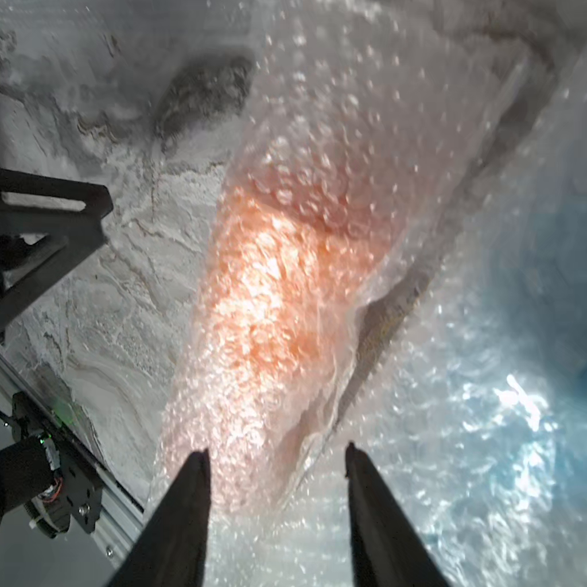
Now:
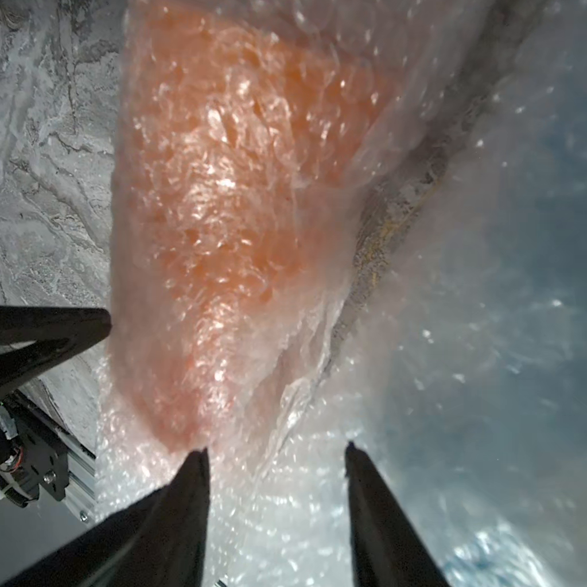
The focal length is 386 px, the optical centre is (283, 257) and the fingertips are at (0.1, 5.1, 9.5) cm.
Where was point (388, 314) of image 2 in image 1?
[375, 393]
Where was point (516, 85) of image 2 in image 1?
[471, 241]
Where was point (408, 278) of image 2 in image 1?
[386, 372]
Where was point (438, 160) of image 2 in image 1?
[422, 281]
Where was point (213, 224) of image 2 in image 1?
[266, 323]
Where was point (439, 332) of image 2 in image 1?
[404, 409]
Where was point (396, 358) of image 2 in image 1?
[378, 422]
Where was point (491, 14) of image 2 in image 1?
[451, 200]
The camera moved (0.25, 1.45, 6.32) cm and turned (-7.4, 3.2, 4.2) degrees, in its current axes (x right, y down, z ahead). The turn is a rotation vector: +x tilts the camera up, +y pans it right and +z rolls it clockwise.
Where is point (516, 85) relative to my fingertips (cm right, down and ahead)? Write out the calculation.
Same point in image 1: (471, 241)
Lens distortion: small, but non-square pixels can throw off triangulation
Depth by eye ≈ 13.0 cm
Right of the camera ≈ 7.9 cm
Down from the camera ≈ -5.4 cm
From the fingertips = (right, down, depth) - fingertips = (7.9, -5.4, 13.0) - (0.1, 5.1, 9.5) = (7.8, -10.5, 3.5) cm
Is that point where the fingertips would close? no
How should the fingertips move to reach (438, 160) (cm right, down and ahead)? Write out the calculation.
Same point in image 1: (422, 281)
Lens distortion: small, but non-square pixels can throw off triangulation
Depth by eye ≈ 14.7 cm
Right of the camera ≈ 5.9 cm
Down from the camera ≈ -3.5 cm
From the fingertips = (right, down, depth) - fingertips = (5.9, -3.5, 14.7) - (0.1, 5.1, 9.5) = (5.8, -8.6, 5.2) cm
Is that point where the fingertips would close? no
